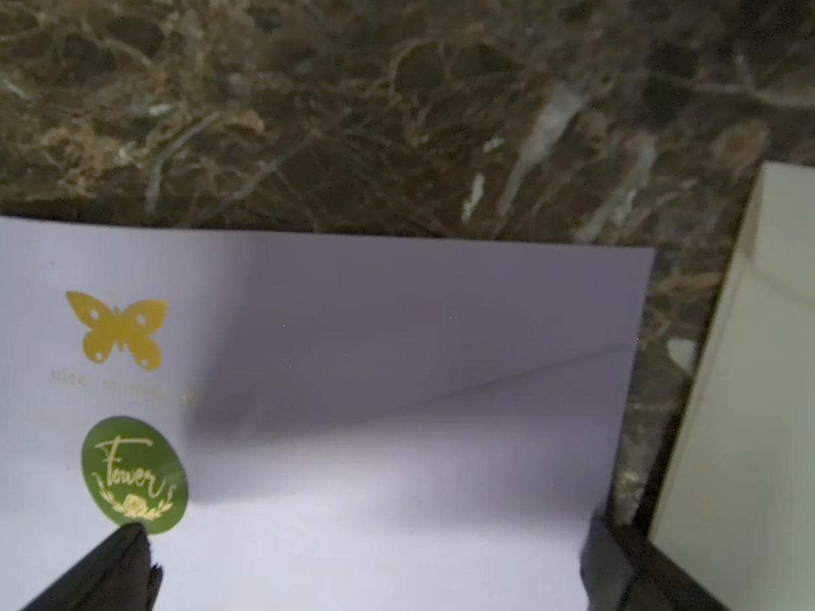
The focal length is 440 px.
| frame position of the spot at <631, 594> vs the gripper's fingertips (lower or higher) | lower |
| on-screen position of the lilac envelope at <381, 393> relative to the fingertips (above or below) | above |
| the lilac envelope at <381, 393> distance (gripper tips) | 3 cm |
